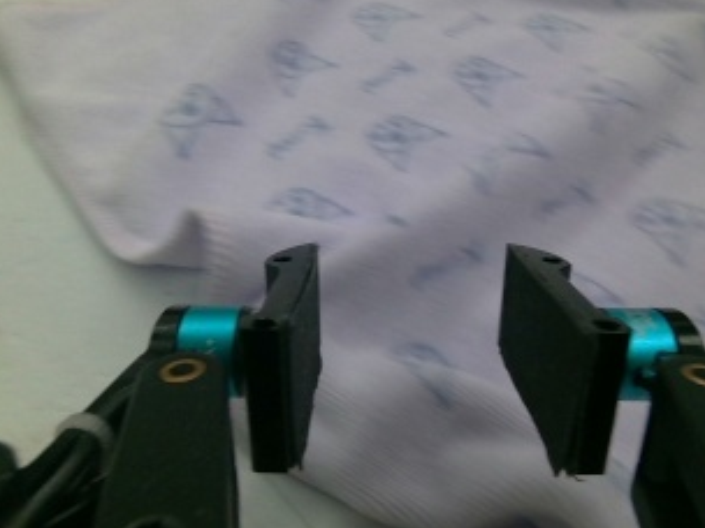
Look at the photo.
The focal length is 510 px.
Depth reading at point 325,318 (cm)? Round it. roughly 15 centimeters
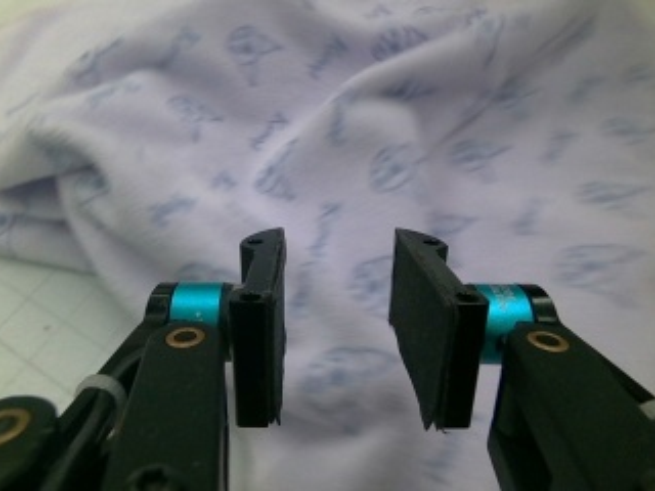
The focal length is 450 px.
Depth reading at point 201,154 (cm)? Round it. roughly 20 centimeters
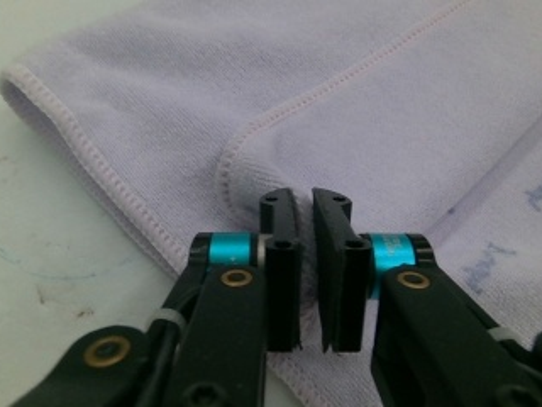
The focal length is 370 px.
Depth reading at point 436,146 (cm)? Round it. roughly 14 centimeters
